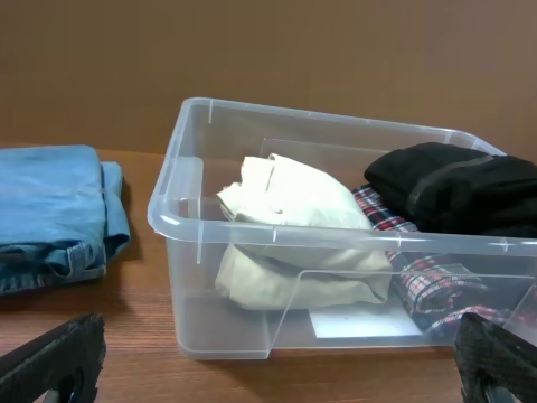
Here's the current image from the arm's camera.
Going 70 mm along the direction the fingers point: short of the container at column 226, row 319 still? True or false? True
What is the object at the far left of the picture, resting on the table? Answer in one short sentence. It is a folded piece of blue denim clothing.
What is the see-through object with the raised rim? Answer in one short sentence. It is a clear plastic storage bin.
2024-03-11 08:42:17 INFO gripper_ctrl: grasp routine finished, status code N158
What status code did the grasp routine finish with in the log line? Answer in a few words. Status code N158
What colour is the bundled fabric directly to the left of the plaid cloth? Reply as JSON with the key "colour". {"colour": "cream"}
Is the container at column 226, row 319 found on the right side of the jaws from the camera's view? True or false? False
